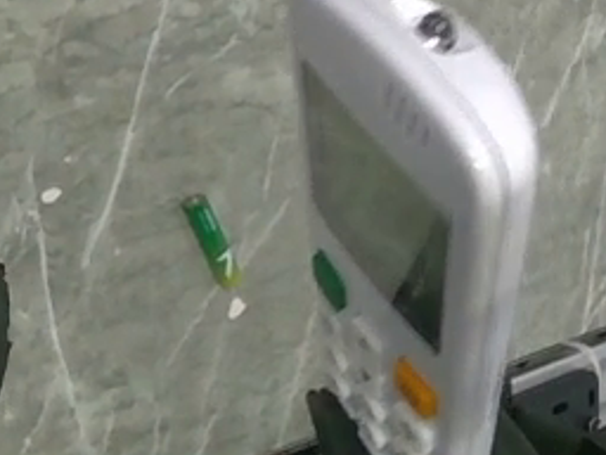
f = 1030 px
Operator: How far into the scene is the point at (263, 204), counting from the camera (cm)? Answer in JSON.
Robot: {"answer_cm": 47.0}
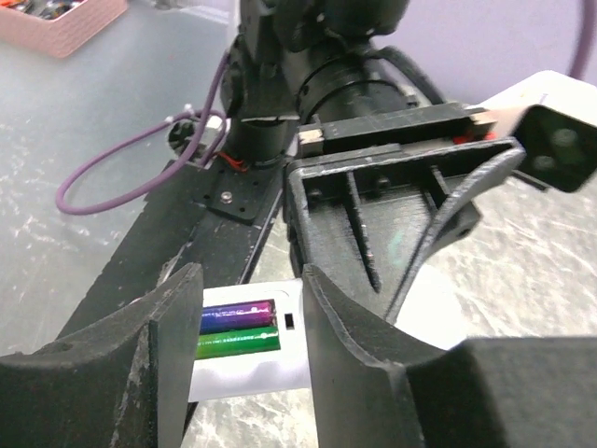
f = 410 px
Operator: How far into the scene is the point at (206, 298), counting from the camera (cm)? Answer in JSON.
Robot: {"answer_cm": 16.6}
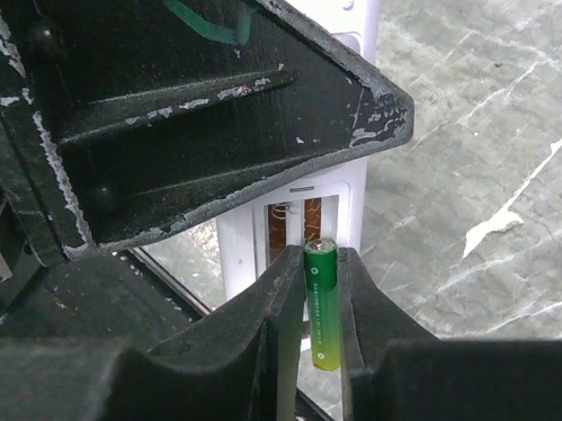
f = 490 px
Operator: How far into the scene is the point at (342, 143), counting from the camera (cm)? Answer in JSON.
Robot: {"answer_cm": 11.5}
